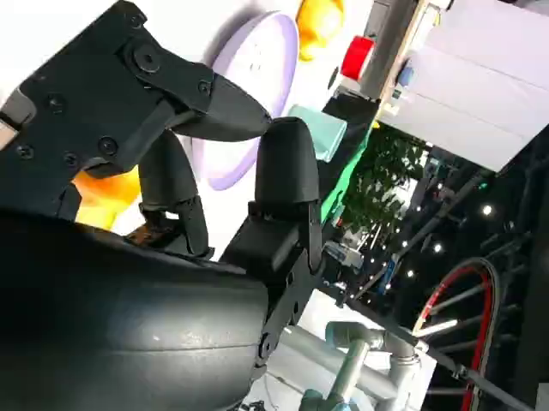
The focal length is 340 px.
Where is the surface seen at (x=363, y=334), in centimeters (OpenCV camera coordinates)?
(40.7, 58.1, 154.3)

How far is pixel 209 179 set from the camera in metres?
0.36

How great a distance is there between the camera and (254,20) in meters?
0.28

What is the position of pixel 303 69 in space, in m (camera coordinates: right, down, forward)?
(0.044, -0.218, 0.524)

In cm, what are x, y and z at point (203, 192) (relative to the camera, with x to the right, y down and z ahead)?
(-8.4, -2.0, 40.1)

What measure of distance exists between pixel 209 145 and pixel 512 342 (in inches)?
140.91

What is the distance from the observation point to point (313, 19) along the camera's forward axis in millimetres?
410

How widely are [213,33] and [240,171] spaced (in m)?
0.19

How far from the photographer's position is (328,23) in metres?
0.42

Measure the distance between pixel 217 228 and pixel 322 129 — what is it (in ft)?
0.78

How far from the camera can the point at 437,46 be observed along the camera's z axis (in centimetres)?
192.2

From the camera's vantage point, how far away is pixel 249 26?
28.2 cm

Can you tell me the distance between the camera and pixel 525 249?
10.836ft

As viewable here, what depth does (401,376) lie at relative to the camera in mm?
1519

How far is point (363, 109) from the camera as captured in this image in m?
1.20
